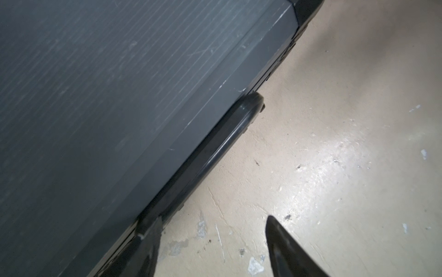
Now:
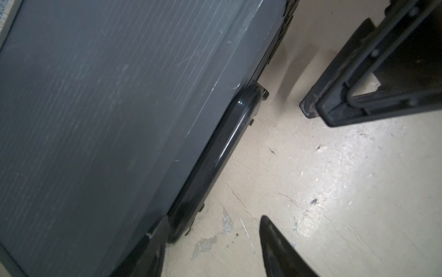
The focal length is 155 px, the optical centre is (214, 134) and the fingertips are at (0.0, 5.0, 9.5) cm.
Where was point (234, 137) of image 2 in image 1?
[232, 138]
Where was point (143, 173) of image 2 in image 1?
[131, 157]
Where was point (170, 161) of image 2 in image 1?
[164, 149]
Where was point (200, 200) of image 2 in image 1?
[186, 195]
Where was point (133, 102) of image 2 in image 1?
[135, 81]
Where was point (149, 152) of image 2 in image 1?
[142, 136]
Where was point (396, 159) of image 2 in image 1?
[361, 189]
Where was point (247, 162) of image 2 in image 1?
[231, 169]
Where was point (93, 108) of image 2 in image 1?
[87, 77]
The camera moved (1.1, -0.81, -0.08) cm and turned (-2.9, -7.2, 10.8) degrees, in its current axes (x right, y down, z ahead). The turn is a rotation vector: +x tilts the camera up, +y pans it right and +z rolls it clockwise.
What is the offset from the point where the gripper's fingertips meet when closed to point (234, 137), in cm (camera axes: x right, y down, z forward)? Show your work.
Match in image 1: (232, 138)
Lens distortion: small
Corrected for the turn = (232, 138) rotated by (2.9, 7.2, -10.8) degrees = (252, 125)
Shift in x = 252 − 234 = 18 px
Pixels from centre = 252 − 214 = 38 px
Depth = (focal length × move right − pixels from centre × move ahead) ÷ shift = (155 × 1.1 − 38 × (-0.08)) ÷ 18 = (170.5 − (-3.04)) ÷ 18 = 173.54 ÷ 18 = 9.6 cm
Right of the camera = (x − centre x) × depth ÷ focal length = (234 − 214) × 9.6 ÷ 155 = 1.2 cm
Down from the camera = (y − centre y) × depth ÷ focal length = (137 − 134) × 9.6 ÷ 155 = 0.2 cm
Offset = (right, down, depth) − fingertips = (1.2, 0.2, 9.6) − (0.0, 5.0, 9.5) = (1.2, -4.8, 0.1) cm
Is that point where the fingertips would close? no
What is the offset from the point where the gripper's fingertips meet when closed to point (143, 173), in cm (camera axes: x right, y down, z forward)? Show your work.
Match in image 1: (131, 157)
Lens distortion: small
Corrected for the turn = (131, 157) rotated by (2.9, 7.2, -10.8) degrees = (160, 160)
Shift in x = 160 − 143 = 17 px
Pixels from centre = 160 − 214 = -54 px
Depth = (focal length × move right − pixels from centre × move ahead) ÷ shift = (155 × 1.1 − (-54) × (-0.08)) ÷ 17 = (170.5 − 4.32) ÷ 17 = 166.18 ÷ 17 = 9.8 cm
Right of the camera ≈ -4.4 cm
Down from the camera ≈ 2.3 cm
Offset = (right, down, depth) − fingertips = (-4.4, 2.3, 9.8) − (0.0, 5.0, 9.5) = (-4.4, -2.7, 0.3) cm
Is that point where the fingertips would close? no
